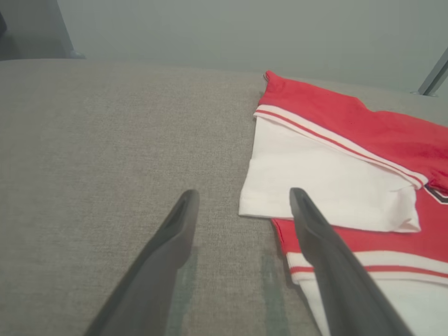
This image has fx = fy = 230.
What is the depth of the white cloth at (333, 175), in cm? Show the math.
Real span ≈ 12.9 cm
Edge pixels: (249, 166), (412, 185)
Apparent span = √((412 - 249)² + (185 - 166)²) = 164 px
Depth = focal length × real span / apparent span = 230 × 12.9 / 164 = 18.1 cm
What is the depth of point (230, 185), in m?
0.17
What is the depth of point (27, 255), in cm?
12.7
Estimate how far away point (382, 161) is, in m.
0.19
